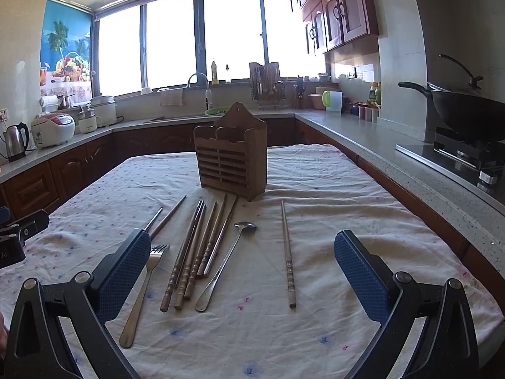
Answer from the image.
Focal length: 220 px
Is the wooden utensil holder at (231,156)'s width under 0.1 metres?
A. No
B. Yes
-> A
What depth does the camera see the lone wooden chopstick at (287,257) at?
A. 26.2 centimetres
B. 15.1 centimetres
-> A
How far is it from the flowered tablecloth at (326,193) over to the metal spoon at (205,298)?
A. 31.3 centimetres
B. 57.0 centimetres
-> A
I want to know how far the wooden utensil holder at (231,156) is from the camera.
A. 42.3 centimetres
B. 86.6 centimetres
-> A
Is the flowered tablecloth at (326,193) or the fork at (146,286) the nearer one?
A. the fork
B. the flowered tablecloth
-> A
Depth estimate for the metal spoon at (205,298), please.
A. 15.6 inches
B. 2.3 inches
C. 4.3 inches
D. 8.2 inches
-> D
